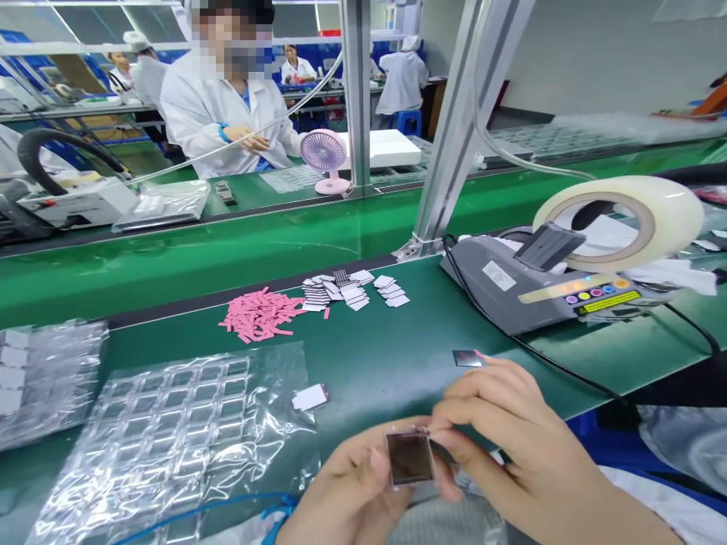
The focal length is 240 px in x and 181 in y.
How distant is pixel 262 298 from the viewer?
40.3 cm

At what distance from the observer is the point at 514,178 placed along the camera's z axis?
87.9 cm

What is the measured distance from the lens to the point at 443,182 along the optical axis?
32.9cm

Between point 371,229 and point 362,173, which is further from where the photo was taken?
point 371,229

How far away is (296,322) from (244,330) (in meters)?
0.08

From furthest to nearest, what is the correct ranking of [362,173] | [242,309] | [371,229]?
[371,229], [362,173], [242,309]

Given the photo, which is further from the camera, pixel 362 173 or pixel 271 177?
pixel 271 177

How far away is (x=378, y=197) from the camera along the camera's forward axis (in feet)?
2.30

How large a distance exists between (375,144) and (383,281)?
71.3 cm

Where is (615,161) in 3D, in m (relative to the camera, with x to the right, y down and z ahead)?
(1.015, -0.595, 0.978)

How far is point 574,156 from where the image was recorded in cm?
89.7

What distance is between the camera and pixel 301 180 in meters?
0.79

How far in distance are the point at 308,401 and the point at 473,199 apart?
36.46 inches

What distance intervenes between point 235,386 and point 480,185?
992mm

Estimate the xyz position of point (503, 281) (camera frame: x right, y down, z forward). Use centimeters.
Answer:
(18.6, 1.5, 32.0)

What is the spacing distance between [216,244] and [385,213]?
24.19 inches

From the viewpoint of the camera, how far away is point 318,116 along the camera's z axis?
4.31 metres

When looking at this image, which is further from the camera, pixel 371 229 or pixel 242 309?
pixel 371 229

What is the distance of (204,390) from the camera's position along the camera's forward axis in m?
0.30

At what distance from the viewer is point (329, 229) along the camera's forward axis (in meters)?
0.84

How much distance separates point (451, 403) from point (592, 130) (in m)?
1.52

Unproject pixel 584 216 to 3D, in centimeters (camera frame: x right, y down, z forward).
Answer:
(33.4, -11.4, 36.7)

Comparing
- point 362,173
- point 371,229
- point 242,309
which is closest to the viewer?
point 242,309
